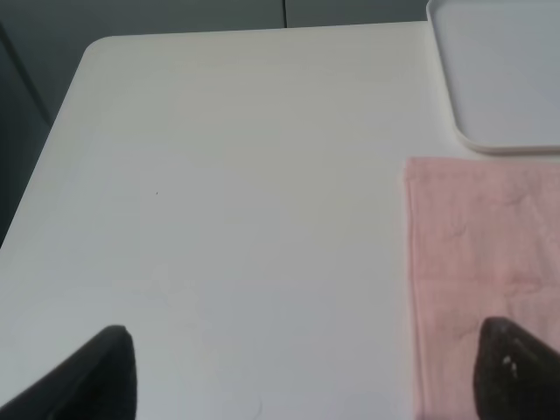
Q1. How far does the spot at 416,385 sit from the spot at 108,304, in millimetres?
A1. 241 millimetres

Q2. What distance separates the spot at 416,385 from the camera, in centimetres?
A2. 36.9 centimetres

